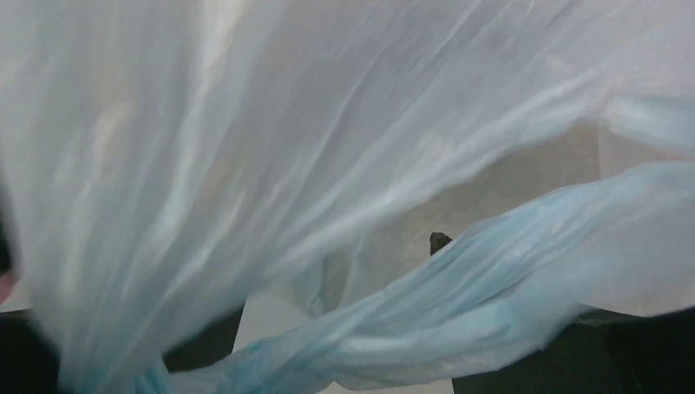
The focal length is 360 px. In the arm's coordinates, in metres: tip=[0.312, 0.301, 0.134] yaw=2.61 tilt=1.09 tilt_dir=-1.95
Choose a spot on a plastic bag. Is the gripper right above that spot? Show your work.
Plastic bag: at (228, 130)
Where the gripper would land: (395, 252)
Error right in the picture ~ -0.124 m
Error up in the picture ~ 0.094 m
Picture right, in the arm's axes = (cos(yaw), sin(yaw)) = (cos(2.61), sin(2.61)) = (-0.862, 0.507)
Picture up, in the arm's axes = (-sin(yaw), cos(yaw)) = (-0.507, -0.862)
Move = error right * picture right + error up * picture up = -0.124 * (-0.862, 0.507) + 0.094 * (-0.507, -0.862) = (0.059, -0.144) m
Target = tip + move = (0.312, 0.301) + (0.059, -0.144) = (0.371, 0.157) m
Distance to move = sqrt(0.059**2 + (-0.144)**2) = 0.156 m
Lined up (within 0.02 m)? 0.156 >= 0.02, so no
